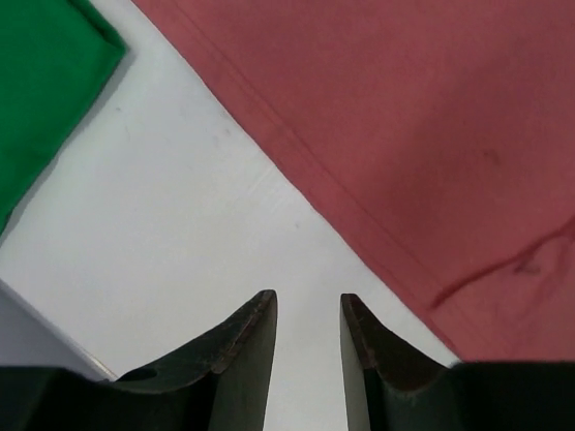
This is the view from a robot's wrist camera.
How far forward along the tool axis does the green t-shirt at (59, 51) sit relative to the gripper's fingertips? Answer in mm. I'd say 188mm.
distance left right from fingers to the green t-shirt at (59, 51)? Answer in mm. My estimate is 169mm to the left.
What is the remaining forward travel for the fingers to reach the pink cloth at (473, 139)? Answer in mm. The pink cloth at (473, 139): 138mm.
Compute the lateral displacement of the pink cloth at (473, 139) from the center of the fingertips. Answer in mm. 100mm to the right, more or less.
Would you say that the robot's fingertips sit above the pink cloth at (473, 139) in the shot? No.
